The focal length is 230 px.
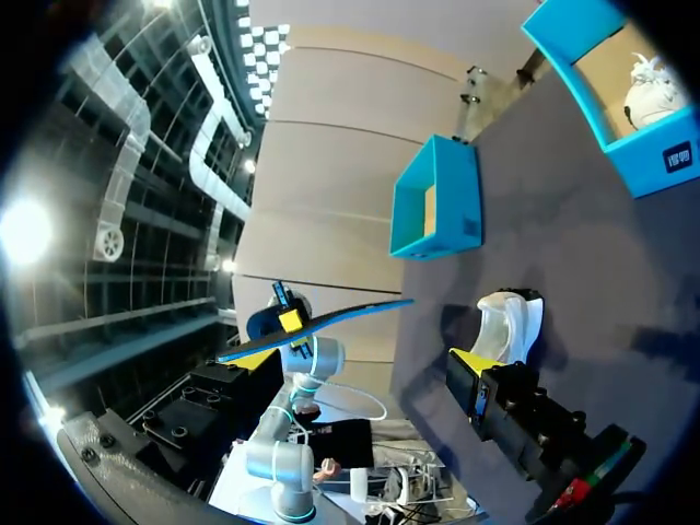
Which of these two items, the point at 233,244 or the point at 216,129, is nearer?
the point at 216,129

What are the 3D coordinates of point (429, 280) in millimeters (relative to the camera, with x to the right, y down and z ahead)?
(231, 42, 818)

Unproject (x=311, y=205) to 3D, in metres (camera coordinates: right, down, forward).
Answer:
(-0.477, -0.559, 1.923)

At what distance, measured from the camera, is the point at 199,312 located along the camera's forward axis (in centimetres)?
495.0

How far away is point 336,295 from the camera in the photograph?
1.813m

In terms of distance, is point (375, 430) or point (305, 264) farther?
point (305, 264)

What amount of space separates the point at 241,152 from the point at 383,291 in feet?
18.808

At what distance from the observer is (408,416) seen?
2.597ft

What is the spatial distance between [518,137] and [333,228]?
66.58 inches

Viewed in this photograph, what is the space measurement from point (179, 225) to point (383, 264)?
4.960 m

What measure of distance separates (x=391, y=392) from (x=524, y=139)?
1.159 m

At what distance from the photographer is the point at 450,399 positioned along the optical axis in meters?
0.553

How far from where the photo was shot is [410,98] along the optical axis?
1.707 m

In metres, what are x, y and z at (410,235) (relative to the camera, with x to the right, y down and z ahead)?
(0.175, -0.130, 0.882)

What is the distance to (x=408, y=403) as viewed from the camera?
81.6 centimetres

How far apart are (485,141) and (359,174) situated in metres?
1.541

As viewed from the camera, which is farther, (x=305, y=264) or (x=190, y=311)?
(x=190, y=311)

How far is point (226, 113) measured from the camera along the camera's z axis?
390.2 centimetres

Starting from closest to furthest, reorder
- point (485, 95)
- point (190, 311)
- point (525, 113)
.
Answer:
point (525, 113)
point (485, 95)
point (190, 311)

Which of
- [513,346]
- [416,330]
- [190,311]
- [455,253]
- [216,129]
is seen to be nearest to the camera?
[513,346]

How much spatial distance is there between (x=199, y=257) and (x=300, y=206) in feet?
15.583

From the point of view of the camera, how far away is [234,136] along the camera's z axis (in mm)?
4555

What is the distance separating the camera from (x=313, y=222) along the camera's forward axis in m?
1.920
